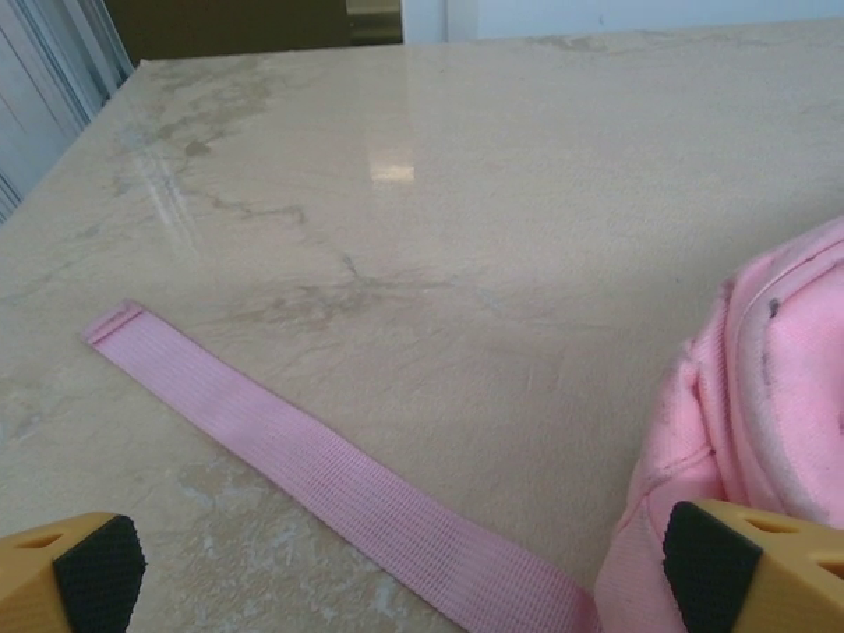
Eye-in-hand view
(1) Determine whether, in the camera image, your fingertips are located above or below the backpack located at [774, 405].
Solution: In the camera image, the fingertips are below the backpack located at [774, 405].
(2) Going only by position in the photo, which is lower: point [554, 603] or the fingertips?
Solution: Point [554, 603] is lower in the photo.
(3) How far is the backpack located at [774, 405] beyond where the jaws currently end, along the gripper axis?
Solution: Estimated 0.020 m.
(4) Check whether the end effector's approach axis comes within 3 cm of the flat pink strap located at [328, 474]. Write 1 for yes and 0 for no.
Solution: 0
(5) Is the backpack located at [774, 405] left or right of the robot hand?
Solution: It's right for the backpack located at [774, 405].
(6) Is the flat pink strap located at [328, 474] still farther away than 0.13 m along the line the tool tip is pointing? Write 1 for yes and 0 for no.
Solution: 0
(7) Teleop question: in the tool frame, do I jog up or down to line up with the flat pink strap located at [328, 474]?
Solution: The gripper should go down.
